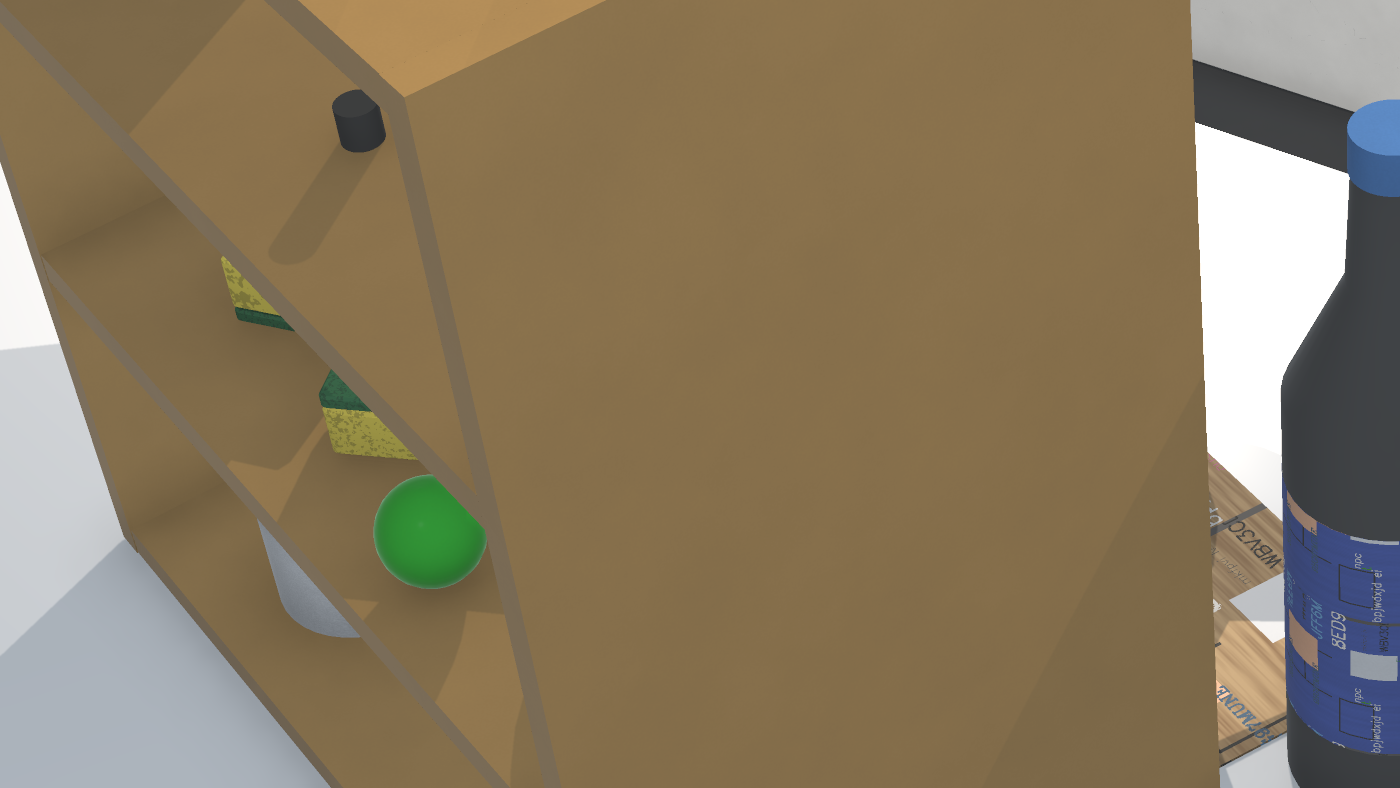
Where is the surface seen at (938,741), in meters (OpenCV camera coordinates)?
(0.081, 0.119, 1.165)

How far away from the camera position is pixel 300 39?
1.189 m

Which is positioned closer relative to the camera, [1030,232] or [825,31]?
[825,31]

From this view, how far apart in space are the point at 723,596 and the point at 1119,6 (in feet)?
0.716

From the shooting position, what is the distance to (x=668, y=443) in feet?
3.325

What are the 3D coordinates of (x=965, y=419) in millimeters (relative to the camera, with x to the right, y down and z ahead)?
(84, 8, 1085)

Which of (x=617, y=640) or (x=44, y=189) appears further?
(x=44, y=189)

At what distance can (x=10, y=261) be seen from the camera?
1651mm

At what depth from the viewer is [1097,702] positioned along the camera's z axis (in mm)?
1206

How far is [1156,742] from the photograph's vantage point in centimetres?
123.9

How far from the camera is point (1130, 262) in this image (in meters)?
1.091

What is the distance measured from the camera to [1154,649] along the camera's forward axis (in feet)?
3.965

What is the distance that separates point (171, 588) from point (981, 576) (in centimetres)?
45.5

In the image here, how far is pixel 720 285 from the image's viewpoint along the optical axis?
3.253 feet

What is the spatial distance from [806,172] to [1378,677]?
14.20 inches

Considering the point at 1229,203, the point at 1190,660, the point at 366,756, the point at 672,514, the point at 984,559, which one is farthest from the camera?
the point at 1229,203

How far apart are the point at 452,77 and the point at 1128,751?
1.491ft

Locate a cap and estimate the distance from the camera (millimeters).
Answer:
[358, 121], 1126 millimeters
